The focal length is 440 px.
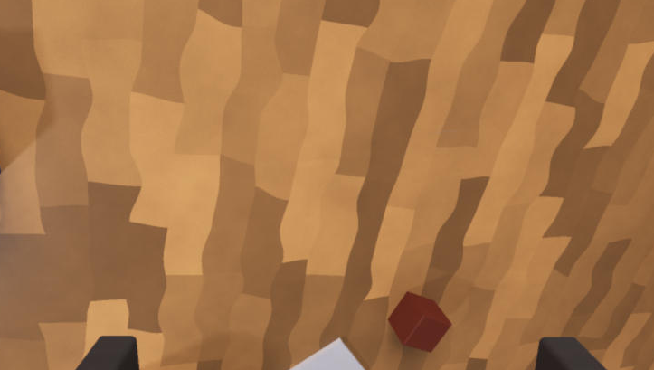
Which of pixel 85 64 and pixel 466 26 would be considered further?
pixel 466 26

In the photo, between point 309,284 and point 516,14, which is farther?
point 309,284

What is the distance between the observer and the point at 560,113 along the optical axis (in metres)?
0.328

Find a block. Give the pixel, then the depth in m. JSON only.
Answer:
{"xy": [419, 322], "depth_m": 0.337}

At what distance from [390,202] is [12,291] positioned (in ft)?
0.829

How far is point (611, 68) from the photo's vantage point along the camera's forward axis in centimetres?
32.4

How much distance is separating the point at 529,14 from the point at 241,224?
23.1 cm

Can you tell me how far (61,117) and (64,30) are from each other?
0.046 metres

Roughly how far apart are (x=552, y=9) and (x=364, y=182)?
165 millimetres

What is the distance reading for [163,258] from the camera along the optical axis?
0.939 ft

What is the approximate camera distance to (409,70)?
280mm

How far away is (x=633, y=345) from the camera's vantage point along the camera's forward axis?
0.486 meters

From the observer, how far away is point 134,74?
0.769 feet

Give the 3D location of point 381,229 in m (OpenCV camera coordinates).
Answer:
(0.040, 0.033, 0.327)

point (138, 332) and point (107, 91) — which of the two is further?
point (138, 332)

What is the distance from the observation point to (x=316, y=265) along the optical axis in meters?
0.324

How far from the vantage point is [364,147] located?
29.4 cm

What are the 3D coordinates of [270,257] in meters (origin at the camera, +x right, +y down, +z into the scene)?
(-0.040, 0.051, 0.310)
